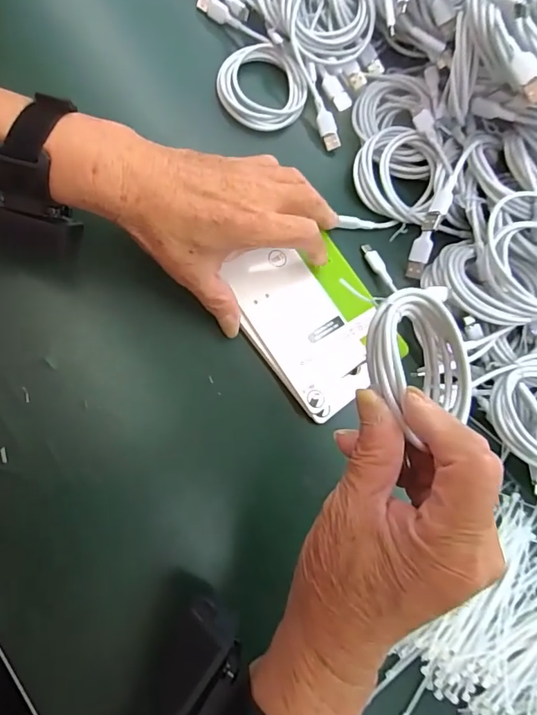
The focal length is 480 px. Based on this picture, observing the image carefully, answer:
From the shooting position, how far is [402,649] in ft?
1.126

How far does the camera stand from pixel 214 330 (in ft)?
1.206

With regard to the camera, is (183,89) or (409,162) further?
(183,89)

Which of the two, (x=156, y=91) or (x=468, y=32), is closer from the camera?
(x=468, y=32)

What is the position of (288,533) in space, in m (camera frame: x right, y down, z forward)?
(0.011, 0.121, 0.344)

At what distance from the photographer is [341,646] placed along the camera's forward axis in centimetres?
22.9

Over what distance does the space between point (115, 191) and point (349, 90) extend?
263 mm

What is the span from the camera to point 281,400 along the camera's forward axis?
14.42 inches

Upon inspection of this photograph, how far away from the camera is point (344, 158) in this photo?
429 millimetres

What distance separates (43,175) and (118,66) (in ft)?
1.177

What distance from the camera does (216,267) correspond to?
0.329 m

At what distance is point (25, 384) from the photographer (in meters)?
0.320

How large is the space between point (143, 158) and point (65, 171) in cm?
4.9

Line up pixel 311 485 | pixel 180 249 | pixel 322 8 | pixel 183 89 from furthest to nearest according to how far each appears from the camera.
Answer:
1. pixel 183 89
2. pixel 322 8
3. pixel 311 485
4. pixel 180 249

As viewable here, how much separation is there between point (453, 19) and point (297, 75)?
12.5 centimetres

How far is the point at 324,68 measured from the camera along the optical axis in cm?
42.3

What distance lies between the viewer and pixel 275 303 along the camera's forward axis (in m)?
0.378

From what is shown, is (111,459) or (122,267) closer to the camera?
(111,459)

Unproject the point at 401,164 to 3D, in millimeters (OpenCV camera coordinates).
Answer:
(112, -170, 433)

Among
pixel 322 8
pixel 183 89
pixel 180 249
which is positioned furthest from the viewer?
pixel 183 89

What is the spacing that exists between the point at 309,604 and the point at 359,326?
0.212 meters

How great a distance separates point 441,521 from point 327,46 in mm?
395

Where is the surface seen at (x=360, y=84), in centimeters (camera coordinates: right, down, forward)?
(7.8, -24.5, 43.4)
